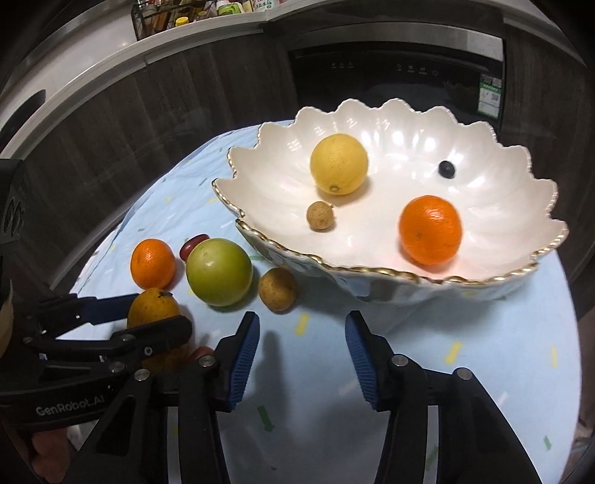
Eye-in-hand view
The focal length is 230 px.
1. The blueberry vs the bowl, which is nearer the lens? Reply in plain English.
The bowl.
2. What's the distance from my viewpoint to the lemon? Reply in plain English.
It's about 6.8 inches away.
3. Tell me the width of the longan in the real world. Reply in plain English.
Around 0.8 inches across.
4. Straight-line distance, the longan at (319, 215) to the bowl at (494, 277)? Reply in plain English.
I'd say 5.0 inches.
